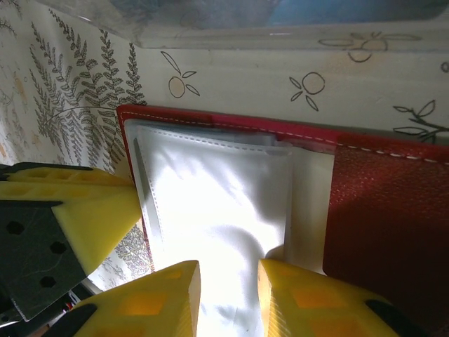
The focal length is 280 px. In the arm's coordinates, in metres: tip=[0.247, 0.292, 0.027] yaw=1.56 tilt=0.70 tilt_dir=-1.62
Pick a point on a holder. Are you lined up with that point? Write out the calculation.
Holder: at (386, 218)
Where the gripper would land if lowered straight down: (247, 256)
Offset right in the picture ≈ 0.039 m
Offset up in the picture ≈ 0.030 m
Picture right, in the arm's axes = (cos(yaw), sin(yaw)) = (cos(1.56), sin(1.56)) = (0.011, 1.000)
Picture up, in the arm's axes = (-sin(yaw), cos(yaw)) = (-1.000, 0.011)
Move = offset right · picture right + offset up · picture up = 0.039 · (0.011, 1.000) + 0.030 · (-1.000, 0.011) = (-0.030, 0.039) m
New position = tip + move = (0.247, 0.292) + (-0.030, 0.039) = (0.217, 0.331) m
Length of the move = √((-0.030)² + 0.039²) = 0.049 m
Lined up (within 0.02 m)? 0.049 ≥ 0.02, so no
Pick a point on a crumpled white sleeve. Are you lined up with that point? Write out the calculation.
Crumpled white sleeve: at (218, 203)
Where the gripper would land if lowered straight down: (247, 256)
Offset right in the picture ≈ -0.012 m
Offset up in the picture ≈ 0.018 m
Picture right, in the arm's axes = (cos(yaw), sin(yaw)) = (cos(1.56), sin(1.56)) = (0.011, 1.000)
Picture up, in the arm's axes = (-sin(yaw), cos(yaw)) = (-1.000, 0.011)
Move = offset right · picture right + offset up · picture up = -0.012 · (0.011, 1.000) + 0.018 · (-1.000, 0.011) = (-0.018, -0.012) m
New position = tip + move = (0.247, 0.292) + (-0.018, -0.012) = (0.229, 0.280) m
Length of the move = √((-0.018)² + (-0.012)²) = 0.022 m
Lined up (within 0.02 m)? 0.022 ≥ 0.02, so no
